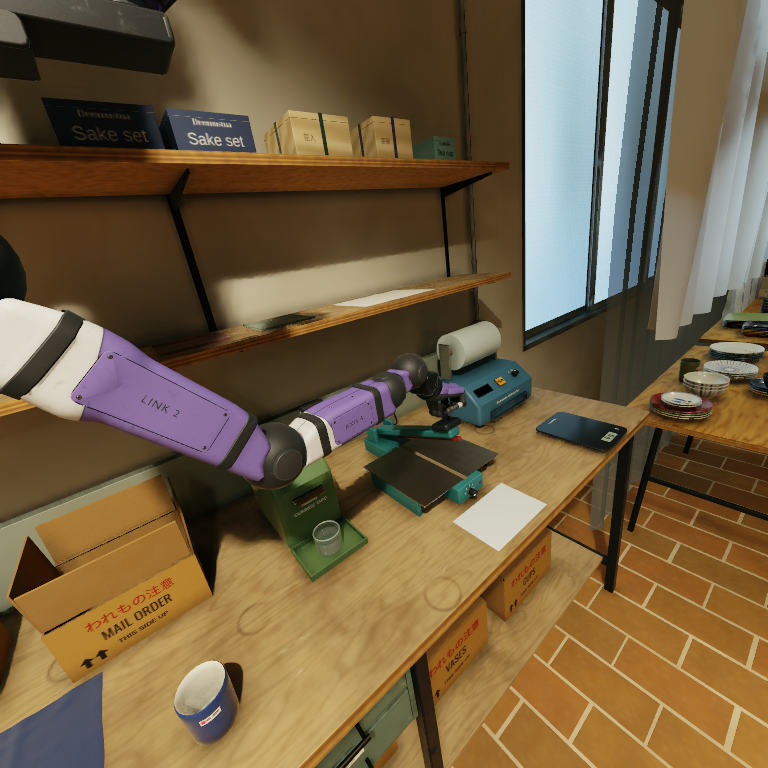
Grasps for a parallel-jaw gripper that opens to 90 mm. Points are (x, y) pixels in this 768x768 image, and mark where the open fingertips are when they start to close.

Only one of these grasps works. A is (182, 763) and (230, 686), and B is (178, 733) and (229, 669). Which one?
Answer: B

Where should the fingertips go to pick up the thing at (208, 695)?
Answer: [[175, 729], [235, 673]]

